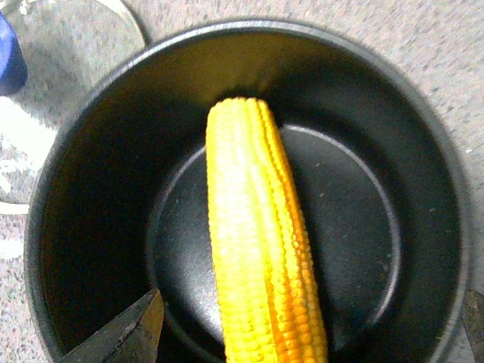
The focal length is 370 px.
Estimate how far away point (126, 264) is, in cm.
20.5
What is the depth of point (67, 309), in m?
0.154
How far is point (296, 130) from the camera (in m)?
0.218
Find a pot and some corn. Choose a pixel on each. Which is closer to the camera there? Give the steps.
Pot: pixel (118, 231), depth: about 20.2 cm
Corn: pixel (275, 343), depth: about 16.6 cm
Comparison: 16.6 < 20.2
Closer to the camera: corn
